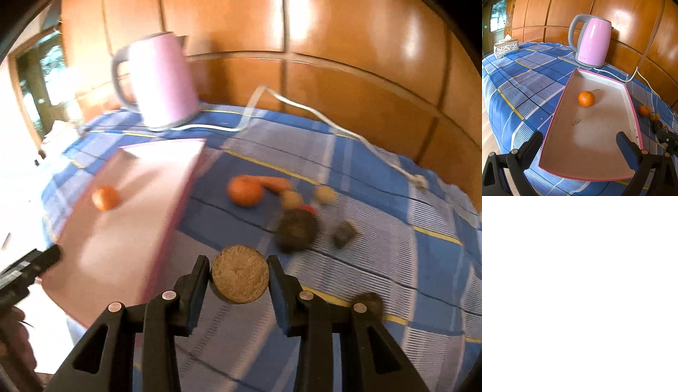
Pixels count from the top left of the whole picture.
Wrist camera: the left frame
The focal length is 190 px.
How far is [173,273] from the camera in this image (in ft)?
0.567

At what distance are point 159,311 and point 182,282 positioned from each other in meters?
0.026

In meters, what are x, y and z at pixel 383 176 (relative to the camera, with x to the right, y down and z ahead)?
(0.248, -0.057, 0.238)

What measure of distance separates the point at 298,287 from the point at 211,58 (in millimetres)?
546

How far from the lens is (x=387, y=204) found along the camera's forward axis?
0.710 feet

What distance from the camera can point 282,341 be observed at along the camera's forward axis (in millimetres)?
128

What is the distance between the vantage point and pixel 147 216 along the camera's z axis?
0.715 ft

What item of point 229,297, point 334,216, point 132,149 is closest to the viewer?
point 229,297

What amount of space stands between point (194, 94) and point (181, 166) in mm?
223

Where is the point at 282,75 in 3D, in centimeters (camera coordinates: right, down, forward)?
(10.8, -31.8, 34.1)

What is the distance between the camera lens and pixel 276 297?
0.281 ft

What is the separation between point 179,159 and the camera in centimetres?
28.9

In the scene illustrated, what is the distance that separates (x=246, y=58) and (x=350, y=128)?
306 mm

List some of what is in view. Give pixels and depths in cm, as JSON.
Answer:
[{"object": "blue checked cloth", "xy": [376, 242], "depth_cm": 18.4}, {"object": "pink tray", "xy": [126, 223], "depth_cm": 21.2}, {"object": "carrot", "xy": [275, 183], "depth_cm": 23.1}]

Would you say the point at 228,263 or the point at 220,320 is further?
the point at 220,320

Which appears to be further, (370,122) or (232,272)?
(370,122)

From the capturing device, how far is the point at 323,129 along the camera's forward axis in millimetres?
331

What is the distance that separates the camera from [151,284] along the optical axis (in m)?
0.152
